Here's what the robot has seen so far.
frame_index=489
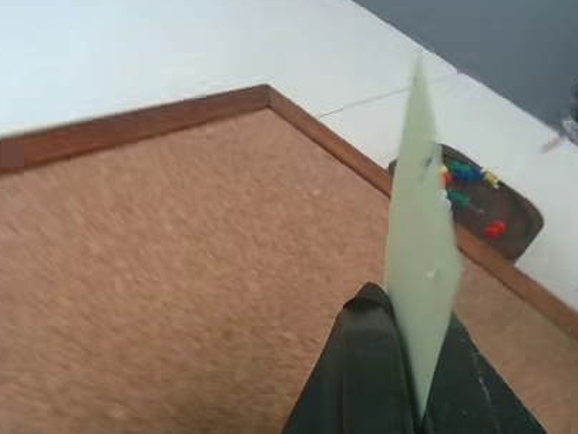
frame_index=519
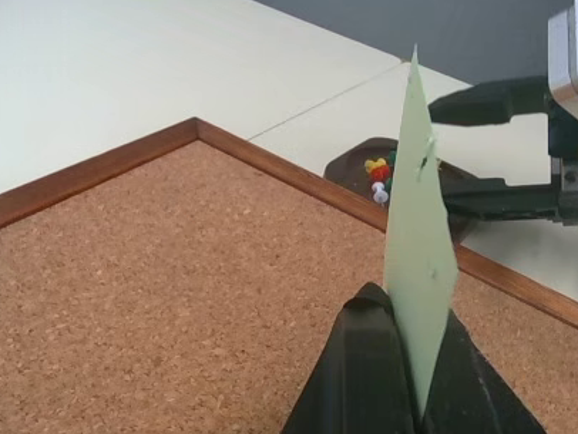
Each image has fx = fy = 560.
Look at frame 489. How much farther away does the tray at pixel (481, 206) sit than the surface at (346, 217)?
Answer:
5.6 centimeters
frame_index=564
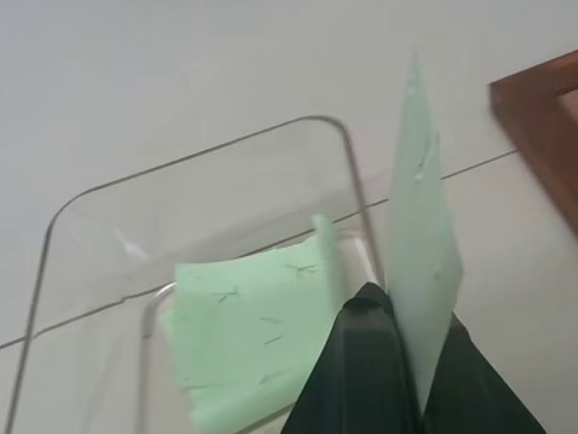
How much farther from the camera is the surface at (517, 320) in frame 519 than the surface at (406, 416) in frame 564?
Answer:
17.7 centimeters
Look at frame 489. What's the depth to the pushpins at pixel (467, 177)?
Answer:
33.6 centimeters
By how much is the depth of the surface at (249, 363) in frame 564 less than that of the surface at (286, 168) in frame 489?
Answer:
8.3 centimeters
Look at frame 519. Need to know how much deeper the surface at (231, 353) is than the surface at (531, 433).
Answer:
14.1 centimeters
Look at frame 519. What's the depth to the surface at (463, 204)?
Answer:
28.7 centimeters
